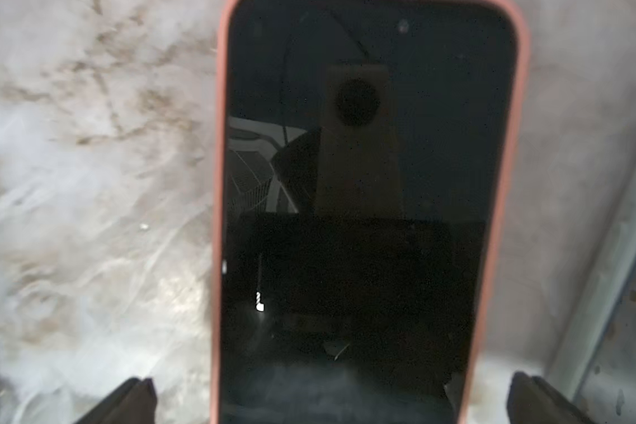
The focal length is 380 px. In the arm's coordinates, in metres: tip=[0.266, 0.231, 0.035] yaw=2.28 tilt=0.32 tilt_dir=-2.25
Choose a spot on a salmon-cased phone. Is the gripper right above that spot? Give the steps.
Salmon-cased phone: at (364, 197)
Where the gripper would land: (340, 370)
Error right in the picture ~ 0.006 m
Error up in the picture ~ 0.047 m
Picture right, in the arm's axes = (cos(yaw), sin(yaw)) = (cos(2.28), sin(2.28)) = (-0.651, 0.759)
Picture up, in the arm's axes = (-sin(yaw), cos(yaw)) = (-0.759, -0.651)
Move = error right * picture right + error up * picture up = 0.006 * (-0.651, 0.759) + 0.047 * (-0.759, -0.651) = (-0.040, -0.026) m
Target = tip + move = (0.266, 0.231) + (-0.040, -0.026) = (0.226, 0.205) m
Length of the move = sqrt((-0.040)**2 + (-0.026)**2) = 0.048 m
Lined up (within 0.02 m)? 0.048 >= 0.02, so no
